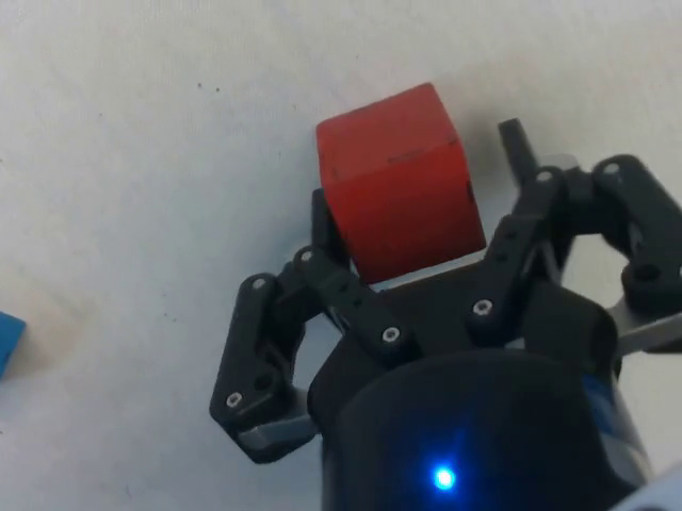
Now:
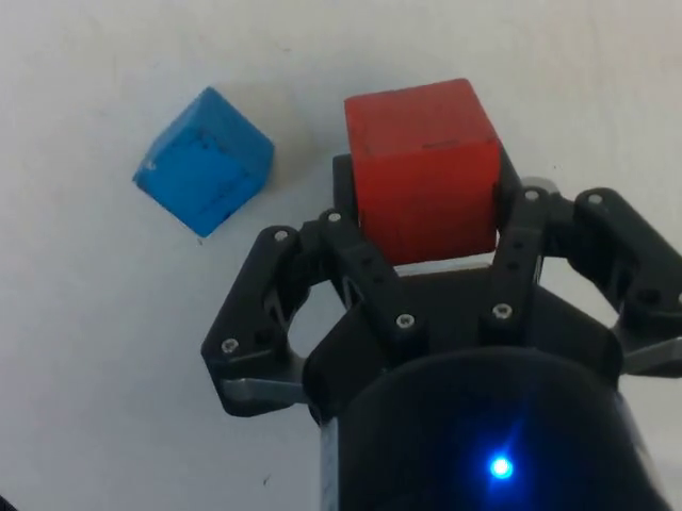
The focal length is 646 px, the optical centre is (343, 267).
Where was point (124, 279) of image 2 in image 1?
out of view
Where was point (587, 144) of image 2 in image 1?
hidden
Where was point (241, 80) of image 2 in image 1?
out of view
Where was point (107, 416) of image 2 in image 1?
out of view
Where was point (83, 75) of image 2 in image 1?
out of view
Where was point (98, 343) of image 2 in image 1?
out of view
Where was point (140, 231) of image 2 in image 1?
out of view
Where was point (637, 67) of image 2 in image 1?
hidden
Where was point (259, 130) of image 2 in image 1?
out of view
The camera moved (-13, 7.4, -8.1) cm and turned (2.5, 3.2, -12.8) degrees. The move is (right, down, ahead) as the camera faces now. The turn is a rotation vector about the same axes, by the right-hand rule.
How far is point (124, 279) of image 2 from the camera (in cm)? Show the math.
Match in image 1: out of view, so can't triangulate
Estimated depth ≈ 43.7 cm
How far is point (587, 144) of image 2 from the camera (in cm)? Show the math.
Match in image 1: hidden, so can't triangulate
Estimated depth ≈ 37.7 cm
